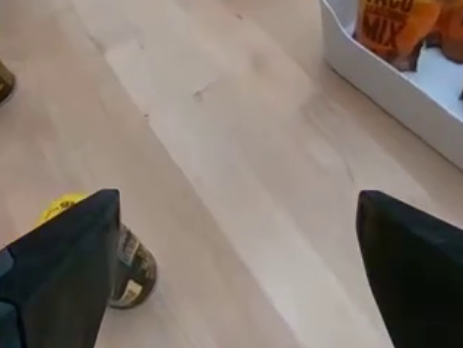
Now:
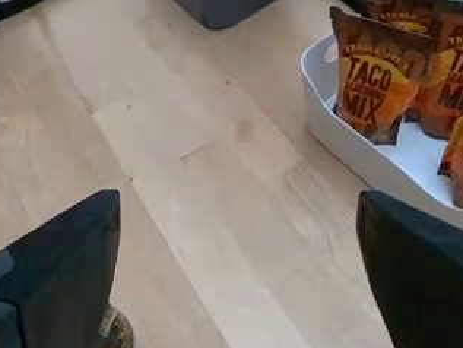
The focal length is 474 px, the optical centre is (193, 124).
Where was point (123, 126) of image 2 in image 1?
[135, 65]
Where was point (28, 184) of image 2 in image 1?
[43, 126]
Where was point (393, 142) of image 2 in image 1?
[414, 69]
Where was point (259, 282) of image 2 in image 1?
[279, 212]
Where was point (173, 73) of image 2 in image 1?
[183, 10]
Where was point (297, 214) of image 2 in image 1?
[315, 144]
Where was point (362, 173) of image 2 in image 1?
[383, 101]
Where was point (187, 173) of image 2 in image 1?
[203, 108]
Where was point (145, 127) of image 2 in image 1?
[157, 65]
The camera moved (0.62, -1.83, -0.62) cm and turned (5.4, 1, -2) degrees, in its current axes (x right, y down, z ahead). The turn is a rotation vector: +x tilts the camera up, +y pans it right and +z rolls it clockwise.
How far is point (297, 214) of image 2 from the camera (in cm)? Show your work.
Match in image 1: (315, 144)
Lens distortion: small
With the camera's turn undone = (315, 144) rotated by (-5.4, -1, 2) degrees = (306, 193)
Disparity in y = 193 - 214 = -21 px
Pixels from centre = 193 - 124 = 69 px
Depth = (focal length * move down - pixels from centre * move ahead) / disparity = (474 * (-1.83) - 69 * (-0.62)) / (-21) = (-867.42 - (-42.78)) / (-21) = -824.64 / (-21) = 39.3 cm
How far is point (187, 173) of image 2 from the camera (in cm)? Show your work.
Match in image 1: (203, 108)
Lens distortion: small
With the camera's turn undone = (203, 108) rotated by (-5.4, -1, 2) degrees = (195, 153)
Disparity in y = 153 - 173 = -20 px
Pixels from centre = 153 - 124 = 29 px
Depth = (focal length * move down - pixels from centre * move ahead) / disparity = (474 * (-1.83) - 29 * (-0.62)) / (-20) = (-867.42 - (-17.98)) / (-20) = -849.44 / (-20) = 42.5 cm
